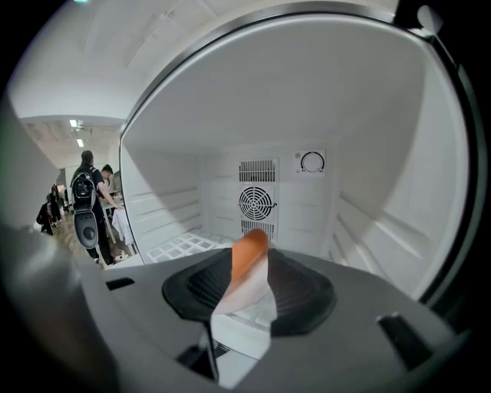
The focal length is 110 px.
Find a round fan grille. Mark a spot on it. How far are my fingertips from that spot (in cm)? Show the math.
Where the fingertips would meet: at (240, 248), depth: about 10.7 cm
Round fan grille: at (256, 205), depth: about 26.3 cm
Ahead = object depth - fingertip depth = 26.3 - 10.7 = 15.6 cm
Right of the fingertips: about 2.8 cm
Down from the fingertips: about -2.8 cm
Straight-line distance = sqrt(ahead^2 + right^2 + down^2) = sqrt(15.6^2 + 2.8^2 + (-2.8)^2) = 16.1 cm
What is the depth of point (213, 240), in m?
0.259
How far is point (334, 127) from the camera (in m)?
0.117
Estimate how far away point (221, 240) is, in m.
0.261
